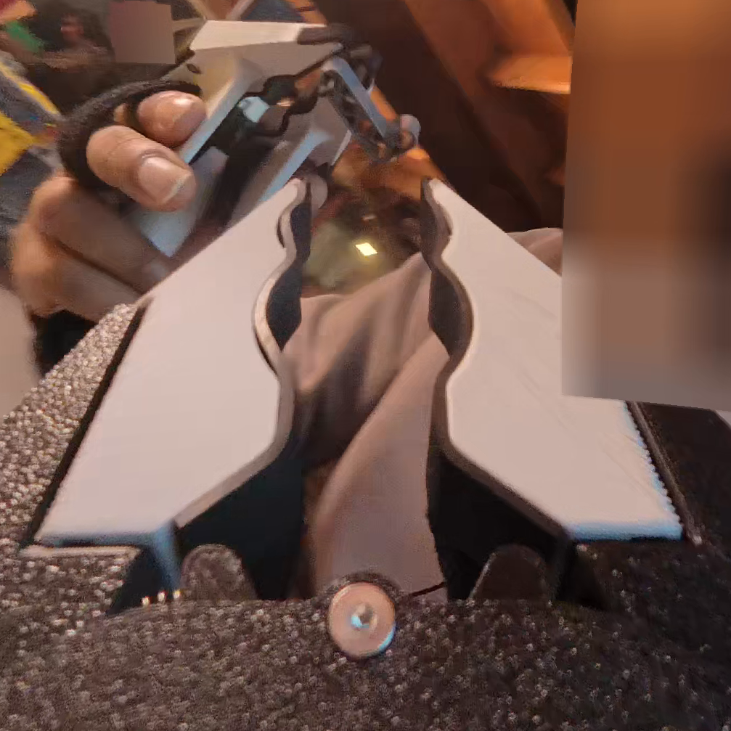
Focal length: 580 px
Q1. How much distance lies between the beige garment near 360,366 and point 472,90, point to point? Measure in centimetres. Leave out the unit.
A1. 465.6

Q2. Out of point 268,385 and the beige garment near 360,366, which one is the farther away?
A2. beige garment near 360,366

Q3. From point 334,159, how far is point 608,509? Measure in centimetres. Leave out the unit.
A3. 16.0

Q4. I'd like to know which is nearer the camera: point 608,509 or point 334,159.
A4. point 608,509

Q5. Which has more distance from the camera: point 54,48 or point 472,270?
A5. point 54,48

Q6. Please report the distance between the lens and point 472,90. Measure in centimetres. Leave out the unit.
A6. 439.6

Q7. Measure how far point 705,444 and point 54,48 are from each other. Measure in centimetres. Leave out the unit.
A7. 454.8

